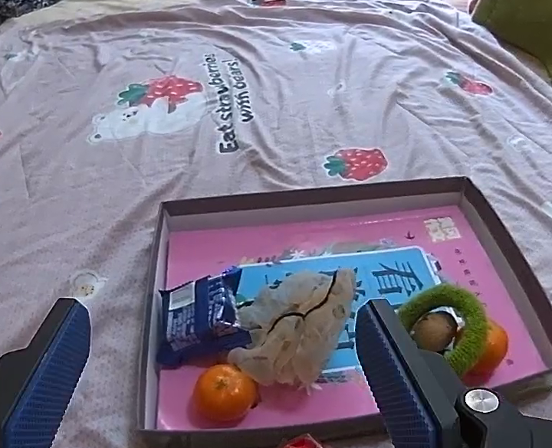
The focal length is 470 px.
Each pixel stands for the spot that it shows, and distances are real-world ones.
Distance (pixel (271, 53), pixel (395, 286)): 466 mm
Distance (pixel (103, 27), pixel (253, 419)): 799 mm
Distance (pixel (279, 118), pixel (224, 369)): 365 mm
